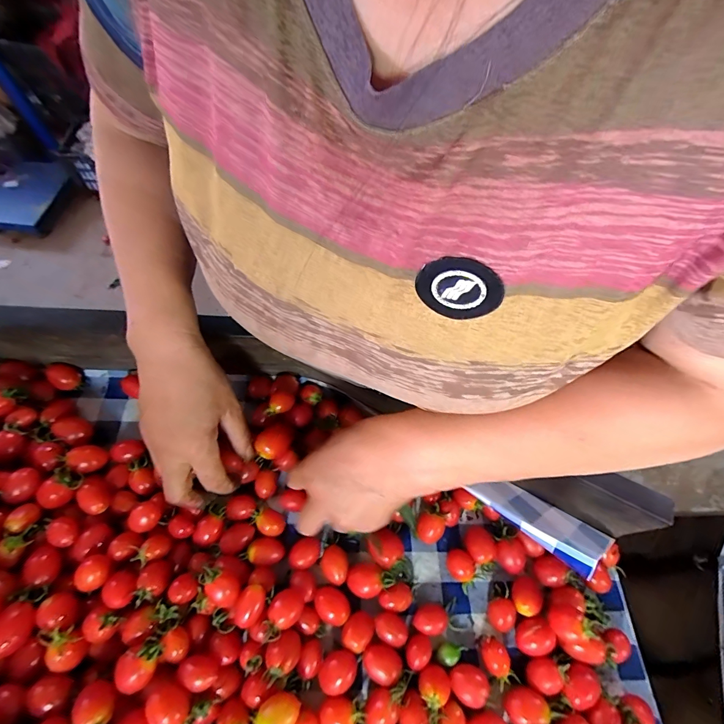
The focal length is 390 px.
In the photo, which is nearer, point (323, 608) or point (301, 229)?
point (301, 229)

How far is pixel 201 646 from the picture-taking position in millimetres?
300

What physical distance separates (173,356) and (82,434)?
0.522ft

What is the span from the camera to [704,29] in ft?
0.365

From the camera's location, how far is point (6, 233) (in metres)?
1.703

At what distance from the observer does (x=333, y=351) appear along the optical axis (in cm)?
22.8

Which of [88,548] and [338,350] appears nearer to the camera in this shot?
[338,350]

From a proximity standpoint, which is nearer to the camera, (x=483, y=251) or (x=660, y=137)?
(x=660, y=137)

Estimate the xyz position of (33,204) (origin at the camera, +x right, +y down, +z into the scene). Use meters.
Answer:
(-1.497, -0.717, 1.761)

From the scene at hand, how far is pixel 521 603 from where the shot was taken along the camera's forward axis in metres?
0.331

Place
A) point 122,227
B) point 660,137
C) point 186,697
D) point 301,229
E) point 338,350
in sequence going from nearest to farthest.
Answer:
point 660,137 → point 301,229 → point 338,350 → point 186,697 → point 122,227

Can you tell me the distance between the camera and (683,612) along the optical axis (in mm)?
421

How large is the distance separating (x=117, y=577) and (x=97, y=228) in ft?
6.528

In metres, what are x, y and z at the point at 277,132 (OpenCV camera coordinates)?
(-0.038, -0.102, 0.173)

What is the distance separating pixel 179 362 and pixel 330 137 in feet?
0.694

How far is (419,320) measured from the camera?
188mm

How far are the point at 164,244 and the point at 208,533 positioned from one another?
25.0 centimetres

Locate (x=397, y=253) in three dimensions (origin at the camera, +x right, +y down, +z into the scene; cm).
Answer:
(1.6, -4.9, 17.4)

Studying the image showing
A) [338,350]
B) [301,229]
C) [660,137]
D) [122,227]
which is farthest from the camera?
[122,227]

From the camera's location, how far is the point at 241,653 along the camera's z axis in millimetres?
300

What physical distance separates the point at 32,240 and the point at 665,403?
89.53 inches

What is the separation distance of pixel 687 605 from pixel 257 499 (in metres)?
0.479

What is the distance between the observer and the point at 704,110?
0.389ft
